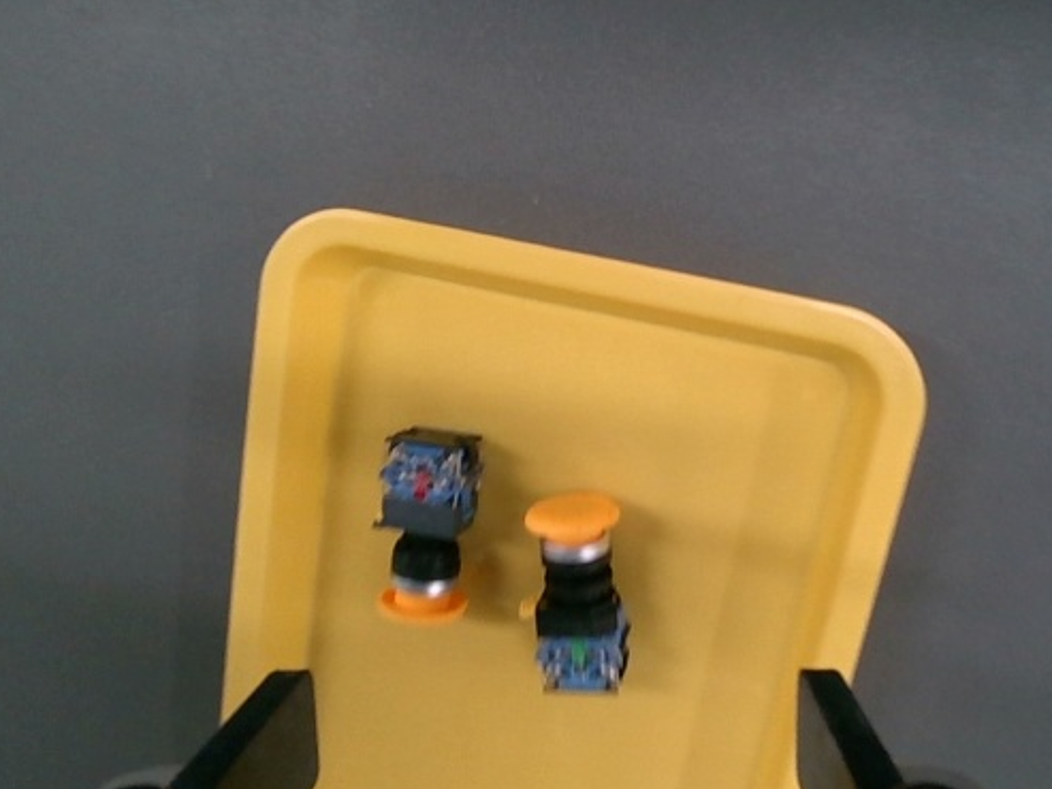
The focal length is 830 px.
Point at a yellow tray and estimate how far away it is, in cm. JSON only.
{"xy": [747, 421], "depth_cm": 34.0}
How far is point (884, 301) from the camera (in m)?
0.32
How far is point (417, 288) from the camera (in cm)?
35.6
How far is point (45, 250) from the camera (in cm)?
39.3
